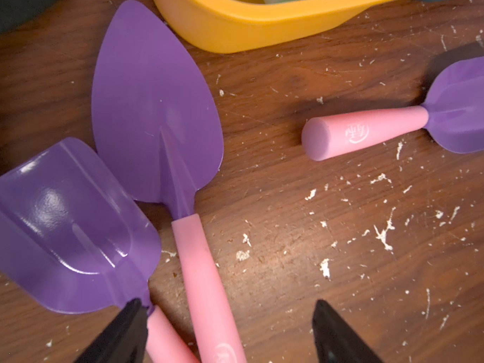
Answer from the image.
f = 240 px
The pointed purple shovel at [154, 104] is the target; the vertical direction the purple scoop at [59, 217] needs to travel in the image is up.
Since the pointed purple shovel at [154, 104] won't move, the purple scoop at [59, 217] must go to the right in the image to meet it.
